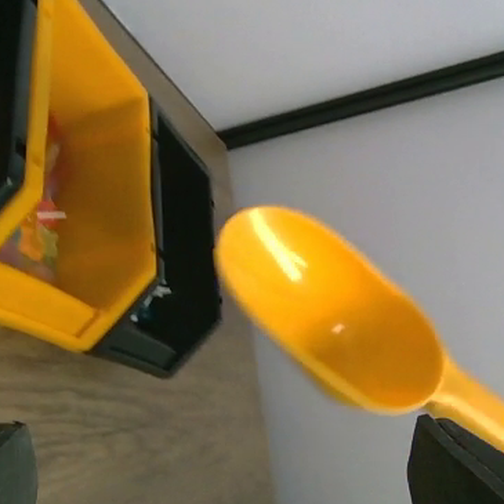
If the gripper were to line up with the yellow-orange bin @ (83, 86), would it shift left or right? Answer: With the gripper as reference, the yellow-orange bin @ (83, 86) sits to the left.
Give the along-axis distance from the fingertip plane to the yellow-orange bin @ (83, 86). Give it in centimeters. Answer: Along the tool axis, the yellow-orange bin @ (83, 86) sits beyond the tool tip by 30.3 centimeters.
